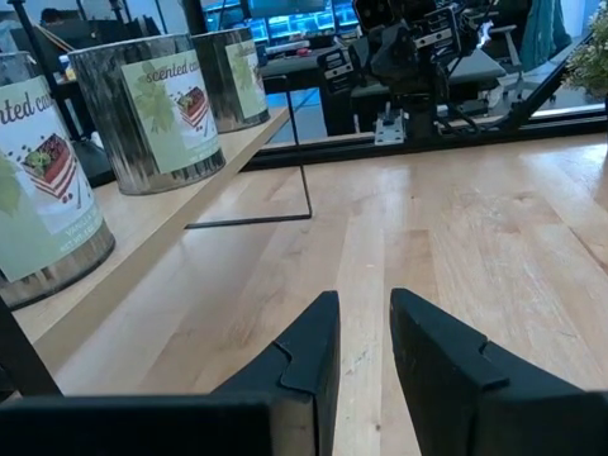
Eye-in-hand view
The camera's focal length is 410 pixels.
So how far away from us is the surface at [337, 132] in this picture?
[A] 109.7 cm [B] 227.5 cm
[A] 109.7 cm
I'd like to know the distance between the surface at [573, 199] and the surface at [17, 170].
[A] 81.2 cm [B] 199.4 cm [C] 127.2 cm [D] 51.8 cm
[D] 51.8 cm
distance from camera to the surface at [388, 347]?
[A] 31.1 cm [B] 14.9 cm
[A] 31.1 cm
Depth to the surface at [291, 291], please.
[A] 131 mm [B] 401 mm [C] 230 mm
[B] 401 mm
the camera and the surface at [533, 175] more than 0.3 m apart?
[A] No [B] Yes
[B] Yes
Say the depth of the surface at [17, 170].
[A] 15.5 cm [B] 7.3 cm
[A] 15.5 cm
